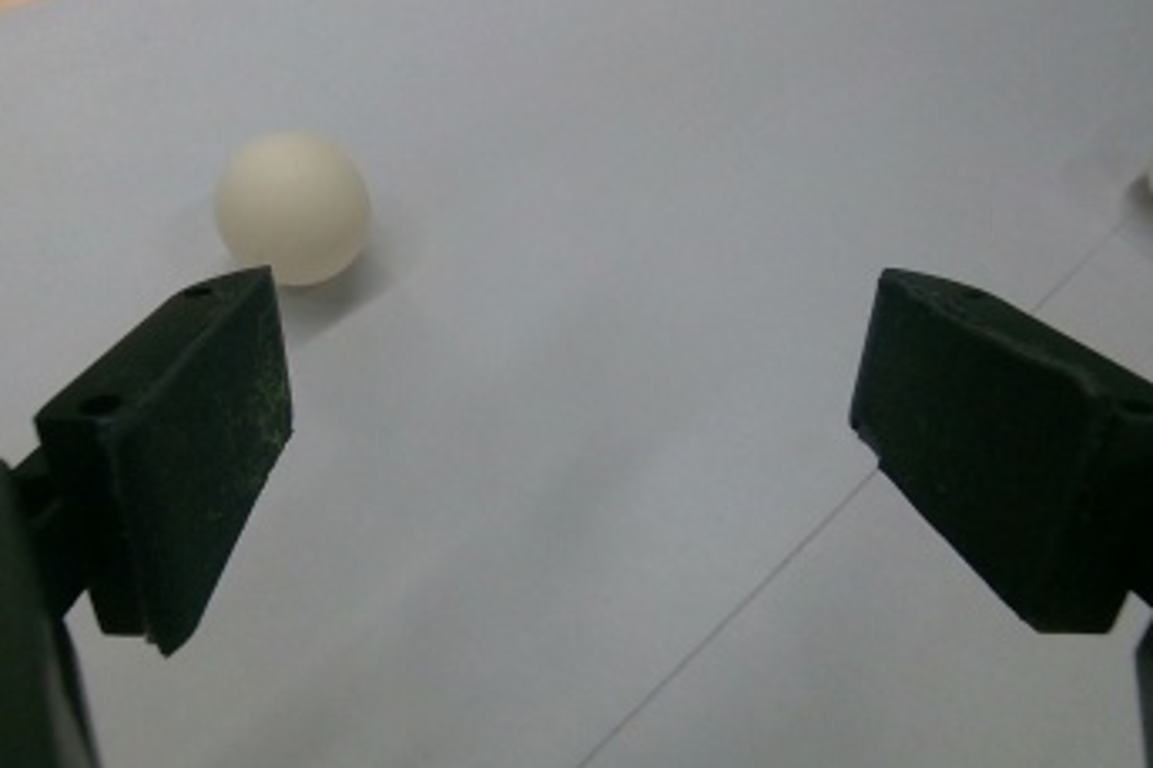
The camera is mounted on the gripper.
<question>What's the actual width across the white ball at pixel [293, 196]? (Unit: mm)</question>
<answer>About 38 millimetres.</answer>
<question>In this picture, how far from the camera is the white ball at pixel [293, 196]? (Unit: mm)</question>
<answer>About 178 millimetres.</answer>
